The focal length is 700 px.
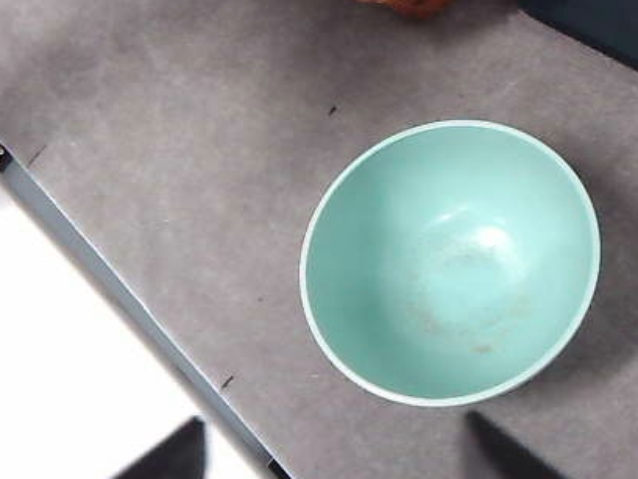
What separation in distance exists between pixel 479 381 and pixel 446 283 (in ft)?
0.193

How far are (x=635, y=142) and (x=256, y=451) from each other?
0.229 meters

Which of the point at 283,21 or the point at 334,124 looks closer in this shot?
the point at 334,124

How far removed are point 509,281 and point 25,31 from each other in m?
0.398

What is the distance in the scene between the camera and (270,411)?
342mm

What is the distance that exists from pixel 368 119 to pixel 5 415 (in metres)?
0.264

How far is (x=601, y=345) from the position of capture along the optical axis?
0.964 feet

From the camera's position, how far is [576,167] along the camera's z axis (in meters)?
0.326

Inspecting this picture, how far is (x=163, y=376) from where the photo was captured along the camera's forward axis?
373mm

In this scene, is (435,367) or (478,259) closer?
(435,367)

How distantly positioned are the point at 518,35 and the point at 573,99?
1.90 inches

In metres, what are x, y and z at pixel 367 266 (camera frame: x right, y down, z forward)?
(0.023, 0.013, 0.330)

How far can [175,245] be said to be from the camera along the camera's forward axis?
1.312 feet

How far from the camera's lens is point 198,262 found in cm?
38.9

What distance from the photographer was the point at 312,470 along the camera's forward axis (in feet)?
1.057

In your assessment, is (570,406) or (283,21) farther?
(283,21)

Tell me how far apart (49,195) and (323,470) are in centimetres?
25.5

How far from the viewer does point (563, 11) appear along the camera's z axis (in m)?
0.351

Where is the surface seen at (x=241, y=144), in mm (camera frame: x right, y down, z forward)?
(-45, -55, 408)

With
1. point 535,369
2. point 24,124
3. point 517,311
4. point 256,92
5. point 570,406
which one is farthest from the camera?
point 24,124

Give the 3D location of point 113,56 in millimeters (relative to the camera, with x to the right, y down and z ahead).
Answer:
(-136, -121, 475)

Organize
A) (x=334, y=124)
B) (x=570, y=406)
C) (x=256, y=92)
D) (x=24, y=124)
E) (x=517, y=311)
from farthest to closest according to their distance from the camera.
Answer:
(x=24, y=124) → (x=256, y=92) → (x=334, y=124) → (x=517, y=311) → (x=570, y=406)

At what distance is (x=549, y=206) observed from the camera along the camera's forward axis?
299 mm
